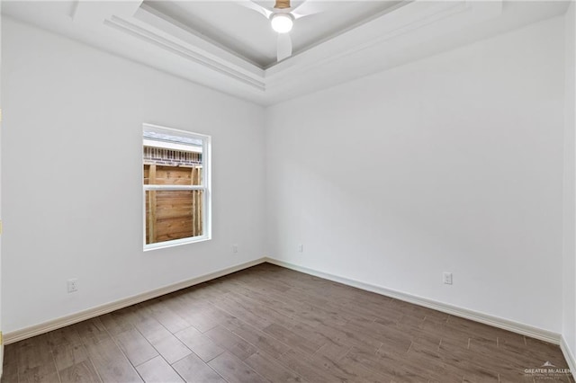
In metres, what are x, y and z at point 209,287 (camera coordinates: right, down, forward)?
(-1.03, 1.25, 3.28)

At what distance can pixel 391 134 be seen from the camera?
2.98 m

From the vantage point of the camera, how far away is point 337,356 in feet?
6.34

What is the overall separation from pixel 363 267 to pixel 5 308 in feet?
11.4

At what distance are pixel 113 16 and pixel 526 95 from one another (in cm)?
362

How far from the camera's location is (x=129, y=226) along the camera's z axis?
2.78m

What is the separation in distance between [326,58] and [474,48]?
56.5 inches

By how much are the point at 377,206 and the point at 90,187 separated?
3.13 meters

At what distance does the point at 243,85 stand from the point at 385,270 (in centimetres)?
302

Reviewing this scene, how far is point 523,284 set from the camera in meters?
2.22

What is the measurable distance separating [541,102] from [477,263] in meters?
1.52

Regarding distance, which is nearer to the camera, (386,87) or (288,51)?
(288,51)

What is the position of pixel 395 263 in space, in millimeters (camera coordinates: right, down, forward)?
(1261, 849, 2951)

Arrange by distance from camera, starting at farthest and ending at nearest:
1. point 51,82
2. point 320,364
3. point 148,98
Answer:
point 148,98, point 51,82, point 320,364

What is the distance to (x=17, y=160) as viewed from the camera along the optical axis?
2.13 meters

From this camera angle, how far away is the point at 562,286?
2055 millimetres

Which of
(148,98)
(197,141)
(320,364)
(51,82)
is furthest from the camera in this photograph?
(197,141)

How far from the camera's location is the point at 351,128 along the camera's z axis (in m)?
3.33

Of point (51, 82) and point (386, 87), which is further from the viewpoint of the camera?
point (386, 87)

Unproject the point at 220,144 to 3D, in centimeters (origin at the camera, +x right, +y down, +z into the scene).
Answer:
(-100, -70, 371)

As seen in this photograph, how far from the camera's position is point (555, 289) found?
2092 millimetres

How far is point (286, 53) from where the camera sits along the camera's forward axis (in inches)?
94.5

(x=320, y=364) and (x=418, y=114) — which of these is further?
(x=418, y=114)
